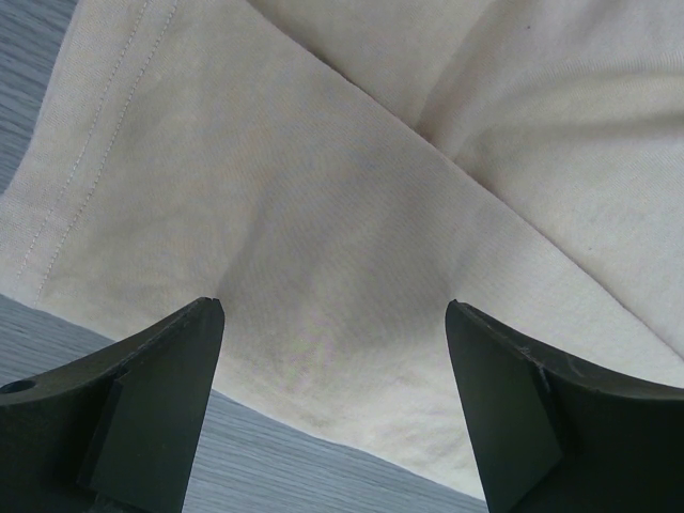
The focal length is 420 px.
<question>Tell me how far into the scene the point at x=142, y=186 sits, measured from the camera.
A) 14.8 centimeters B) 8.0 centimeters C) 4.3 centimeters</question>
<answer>A</answer>
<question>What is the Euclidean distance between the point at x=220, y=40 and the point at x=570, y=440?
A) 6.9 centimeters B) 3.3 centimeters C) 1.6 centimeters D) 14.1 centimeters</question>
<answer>D</answer>
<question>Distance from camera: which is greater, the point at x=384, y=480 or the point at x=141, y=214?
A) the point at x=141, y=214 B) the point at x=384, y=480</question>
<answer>B</answer>
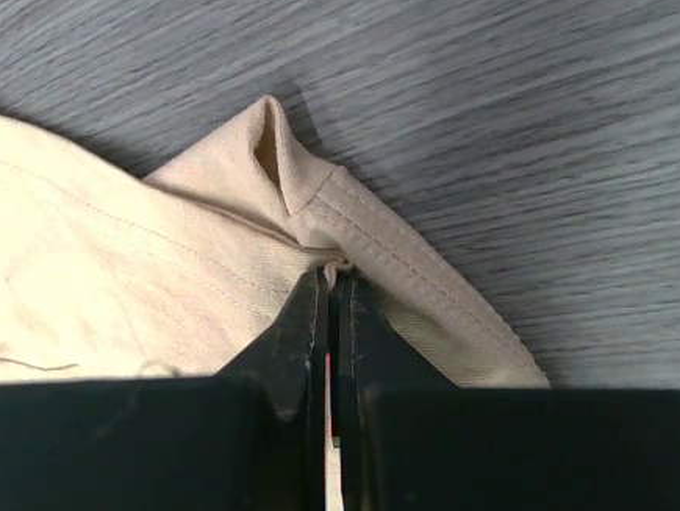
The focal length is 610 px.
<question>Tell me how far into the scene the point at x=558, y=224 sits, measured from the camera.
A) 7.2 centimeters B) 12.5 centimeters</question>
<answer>B</answer>
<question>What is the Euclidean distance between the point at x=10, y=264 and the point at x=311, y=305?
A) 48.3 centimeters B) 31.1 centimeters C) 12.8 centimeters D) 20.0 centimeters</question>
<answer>C</answer>
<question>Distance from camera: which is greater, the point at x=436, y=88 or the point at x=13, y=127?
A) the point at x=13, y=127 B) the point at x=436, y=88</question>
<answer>A</answer>
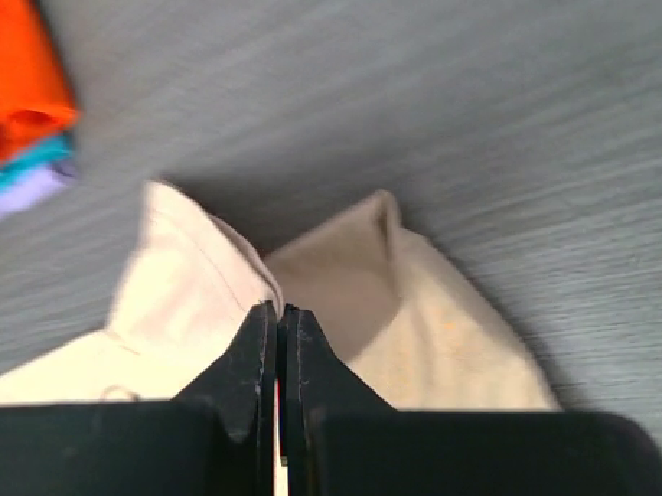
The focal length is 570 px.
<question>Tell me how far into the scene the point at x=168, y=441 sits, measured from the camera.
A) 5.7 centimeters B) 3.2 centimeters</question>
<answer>B</answer>
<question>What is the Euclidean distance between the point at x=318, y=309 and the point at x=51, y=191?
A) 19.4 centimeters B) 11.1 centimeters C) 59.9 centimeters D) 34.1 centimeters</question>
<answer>A</answer>
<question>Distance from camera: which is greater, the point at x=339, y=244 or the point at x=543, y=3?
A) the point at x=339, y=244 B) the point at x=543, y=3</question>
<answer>A</answer>
